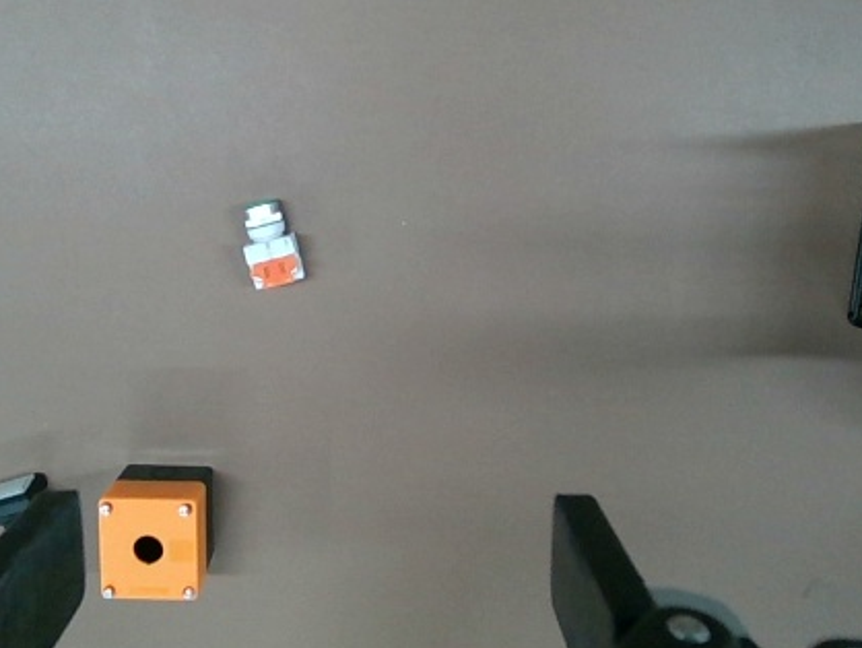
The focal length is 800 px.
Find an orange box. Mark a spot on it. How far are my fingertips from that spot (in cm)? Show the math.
Where the fingertips would meet: at (317, 540), depth ≈ 16.4 cm
Orange box: at (157, 529), depth ≈ 57.8 cm
Forward = object depth − fingertip depth = 57.8 − 16.4 = 41.4 cm
Right of the fingertips ≈ -14.2 cm
Down from the fingertips ≈ 14.9 cm
Distance = √(forward² + right² + down²) = √(41.4² + (-14.2)² + 14.9²) = 46.2 cm
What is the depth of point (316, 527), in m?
0.641
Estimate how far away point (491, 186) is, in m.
0.609
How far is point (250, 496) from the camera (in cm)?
63.8
